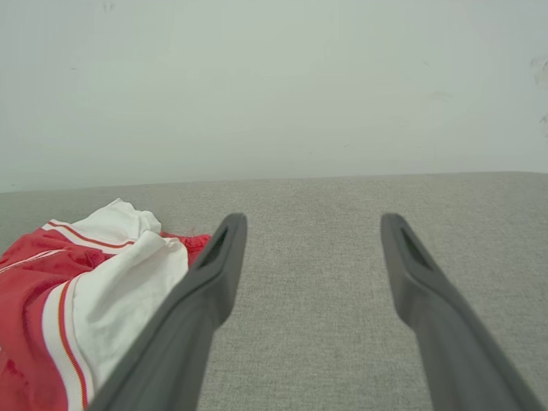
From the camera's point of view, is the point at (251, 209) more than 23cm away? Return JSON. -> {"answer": true}
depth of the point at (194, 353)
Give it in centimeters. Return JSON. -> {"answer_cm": 7.0}
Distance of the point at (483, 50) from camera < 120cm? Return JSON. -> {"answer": true}
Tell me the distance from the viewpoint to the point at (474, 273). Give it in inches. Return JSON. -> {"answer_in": 11.3}
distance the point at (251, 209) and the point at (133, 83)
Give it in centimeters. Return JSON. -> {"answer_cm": 38.7}
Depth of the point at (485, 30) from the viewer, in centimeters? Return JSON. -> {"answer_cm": 50.3}
